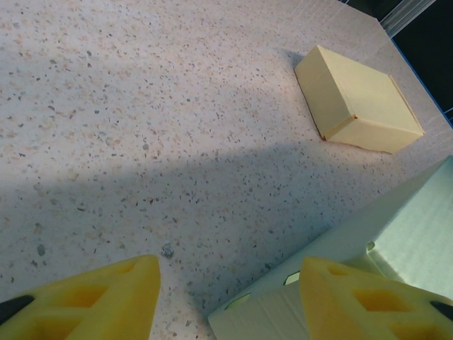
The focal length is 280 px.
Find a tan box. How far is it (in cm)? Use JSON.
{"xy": [359, 108], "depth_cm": 28.3}
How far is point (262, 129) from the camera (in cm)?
25.9
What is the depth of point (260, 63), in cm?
31.0
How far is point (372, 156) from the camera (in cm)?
33.9
